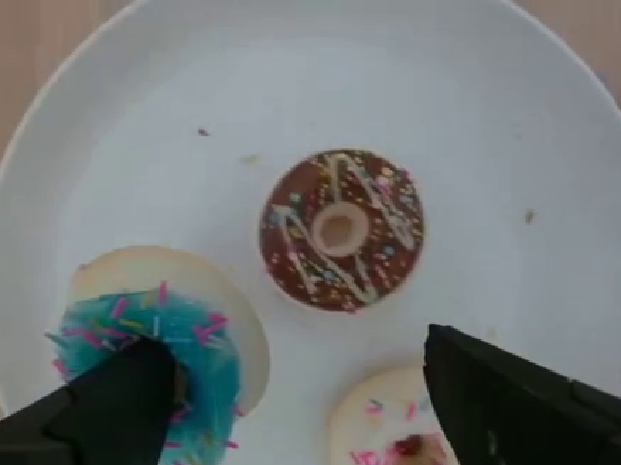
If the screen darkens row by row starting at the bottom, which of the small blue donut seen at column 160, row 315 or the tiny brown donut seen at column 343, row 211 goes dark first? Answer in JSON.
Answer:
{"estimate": "the small blue donut"}
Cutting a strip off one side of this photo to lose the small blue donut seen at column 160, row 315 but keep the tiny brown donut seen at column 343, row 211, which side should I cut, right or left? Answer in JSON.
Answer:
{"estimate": "left"}
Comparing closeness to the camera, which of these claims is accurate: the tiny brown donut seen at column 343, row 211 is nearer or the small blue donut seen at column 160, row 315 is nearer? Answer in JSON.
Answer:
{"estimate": "the small blue donut is nearer"}
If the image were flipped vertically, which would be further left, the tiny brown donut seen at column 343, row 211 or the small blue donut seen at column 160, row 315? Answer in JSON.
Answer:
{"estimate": "the small blue donut"}
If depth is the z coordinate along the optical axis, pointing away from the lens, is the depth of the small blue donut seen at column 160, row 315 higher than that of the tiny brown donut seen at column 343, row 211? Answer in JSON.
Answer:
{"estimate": "no"}
